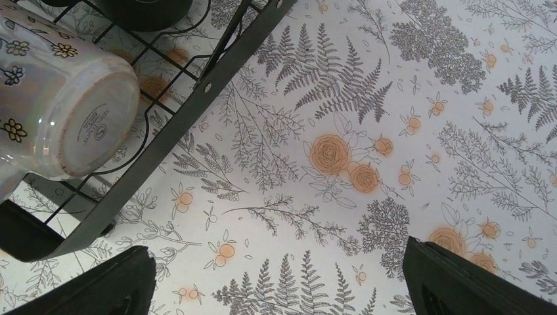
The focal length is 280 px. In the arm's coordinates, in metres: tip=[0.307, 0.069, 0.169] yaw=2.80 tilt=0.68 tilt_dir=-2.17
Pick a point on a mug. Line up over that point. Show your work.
Mug: pixel (70, 84)
Going straight down, the gripper lands at: (251, 236)
Error right in the image ≈ -0.102 m
Error up in the image ≈ 0.081 m
Image right, in the arm's axes = (cos(yaw), sin(yaw)) = (cos(2.80), sin(2.80)) = (-0.942, 0.335)
Image up, in the arm's axes = (-sin(yaw), cos(yaw)) = (-0.335, -0.942)
Move = error right · image right + error up · image up = -0.102 · (-0.942, 0.335) + 0.081 · (-0.335, -0.942) = (0.069, -0.110) m
New position = tip + move = (0.307, 0.069) + (0.069, -0.110) = (0.376, -0.041) m
Length of the move = √(0.069² + (-0.110)²) = 0.130 m
Lined up before the move (within 0.02 m)? 0.130 ≥ 0.02, so no
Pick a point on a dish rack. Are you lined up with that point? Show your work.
Dish rack: pixel (31, 242)
Going straight down, the gripper lands at: (251, 236)
Error right in the image ≈ -0.146 m
Error up in the image ≈ 0.000 m
Image right, in the arm's axes = (cos(yaw), sin(yaw)) = (cos(2.80), sin(2.80)) = (-0.942, 0.335)
Image up, in the arm's axes = (-sin(yaw), cos(yaw)) = (-0.335, -0.942)
Move = error right · image right + error up · image up = -0.146 · (-0.942, 0.335) + 0.000 · (-0.335, -0.942) = (0.138, -0.049) m
New position = tip + move = (0.307, 0.069) + (0.138, -0.049) = (0.445, 0.020) m
Length of the move = √(0.138² + (-0.049)²) = 0.146 m
Lined up (within 0.02 m)? 0.146 ≥ 0.02, so no
